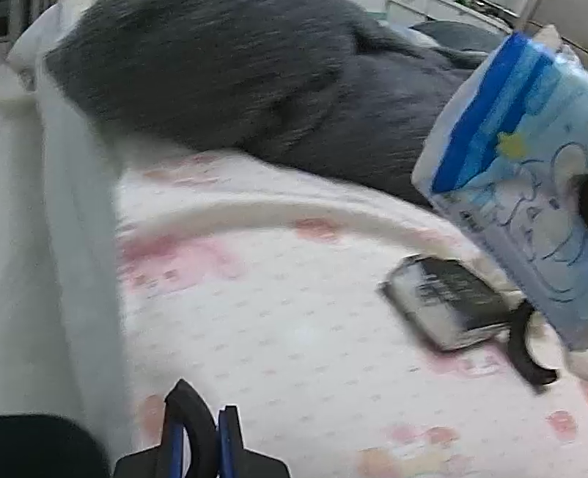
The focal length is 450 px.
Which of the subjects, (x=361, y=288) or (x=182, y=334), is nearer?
(x=182, y=334)

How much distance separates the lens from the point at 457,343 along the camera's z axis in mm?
213

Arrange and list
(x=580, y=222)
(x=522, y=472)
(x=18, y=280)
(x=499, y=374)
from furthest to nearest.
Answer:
(x=18, y=280), (x=499, y=374), (x=522, y=472), (x=580, y=222)

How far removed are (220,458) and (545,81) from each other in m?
0.121

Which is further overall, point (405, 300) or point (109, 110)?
point (109, 110)

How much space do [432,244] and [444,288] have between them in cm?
7.0

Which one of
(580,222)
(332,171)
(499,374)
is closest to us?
(580,222)

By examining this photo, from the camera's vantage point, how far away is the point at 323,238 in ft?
0.875

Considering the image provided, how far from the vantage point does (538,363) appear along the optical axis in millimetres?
232

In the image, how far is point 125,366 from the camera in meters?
0.213

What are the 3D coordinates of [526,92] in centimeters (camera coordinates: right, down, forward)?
(6.0, -3.8, 9.9)

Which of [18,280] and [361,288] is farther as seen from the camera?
[18,280]

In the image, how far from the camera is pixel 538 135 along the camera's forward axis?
10.1 centimetres

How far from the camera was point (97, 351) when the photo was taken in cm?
27.3

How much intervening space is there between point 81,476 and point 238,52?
0.328 meters

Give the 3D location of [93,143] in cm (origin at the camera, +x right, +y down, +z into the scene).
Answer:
(-16.0, -8.3, 34.1)

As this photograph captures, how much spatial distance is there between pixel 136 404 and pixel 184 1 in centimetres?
23.6

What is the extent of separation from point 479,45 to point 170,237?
154.7 centimetres

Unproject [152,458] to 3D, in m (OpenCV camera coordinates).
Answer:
(-0.030, 0.047, 0.086)

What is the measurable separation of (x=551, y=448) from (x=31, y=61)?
1354 millimetres

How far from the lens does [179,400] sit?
103 mm

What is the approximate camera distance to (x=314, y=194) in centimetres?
28.8

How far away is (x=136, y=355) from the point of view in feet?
0.685
